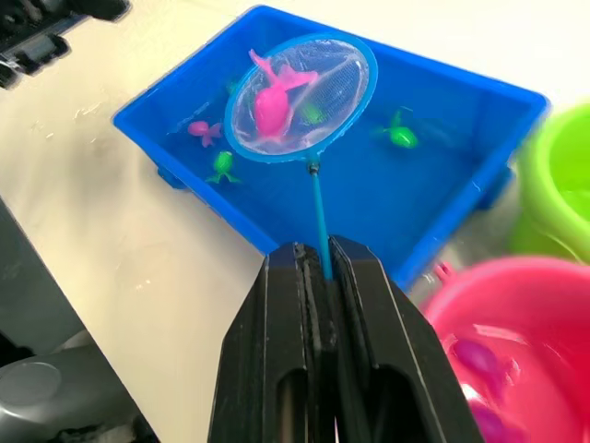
The depth of the pink fish at (274, 102) is 0.178 meters.
The distance between the lens and the surface at (357, 281) is 0.067 meters.
Measured point to point, the surface at (357, 281) and the pink fish at (274, 102) are 0.132 meters apart.
The offset in depth of the surface at (131, 287) relative to the surface at (496, 329) is 0.110 meters.
Along the camera's viewing axis, the surface at (533, 333) is 0.197 meters out.
Of the pair the surface at (155, 42) and the surface at (141, 245), the one farther out is the surface at (155, 42).
From the lens, the surface at (211, 295) is about 0.287 meters away.
